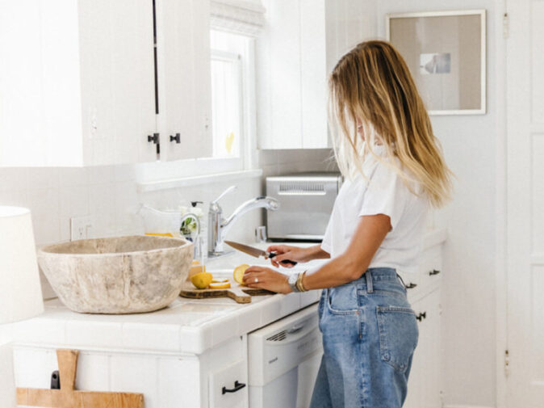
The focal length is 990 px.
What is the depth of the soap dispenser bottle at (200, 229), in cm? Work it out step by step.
Endpoints: (198, 201), (201, 265)
Physical size ≈ 21.2 cm
Size in the image = √((201 − 198)² + (265 − 201)²) = 64 px
Distance = focal length × physical size ÷ size in the image = 990 × 21.2 ÷ 64 = 327.9 cm
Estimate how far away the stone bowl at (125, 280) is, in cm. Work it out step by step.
Endpoints: (37, 261), (192, 261)
Physical size ≈ 36.9 cm
Size in the image = 192 − 37 = 155 px
Distance = focal length × physical size ÷ size in the image = 990 × 36.9 ÷ 155 = 235.7 cm
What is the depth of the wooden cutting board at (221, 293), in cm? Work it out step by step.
Endpoints: (179, 293), (274, 293)
Physical size ≈ 25.4 cm
Size in the image = 274 − 179 = 95 px
Distance = focal length × physical size ÷ size in the image = 990 × 25.4 ÷ 95 = 264.7 cm
